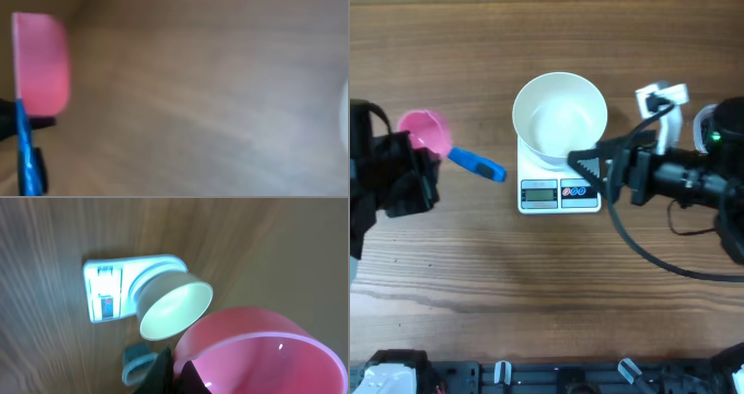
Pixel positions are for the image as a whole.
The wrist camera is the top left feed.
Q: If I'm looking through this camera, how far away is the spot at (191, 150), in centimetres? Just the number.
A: 53.0
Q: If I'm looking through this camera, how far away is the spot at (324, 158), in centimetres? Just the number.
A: 42.6
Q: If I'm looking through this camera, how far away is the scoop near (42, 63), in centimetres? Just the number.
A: 25.8
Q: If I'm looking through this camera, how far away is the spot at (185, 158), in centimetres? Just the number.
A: 52.9
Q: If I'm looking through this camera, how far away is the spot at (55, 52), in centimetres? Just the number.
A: 26.3
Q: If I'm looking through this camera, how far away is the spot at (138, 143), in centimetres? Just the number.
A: 59.5
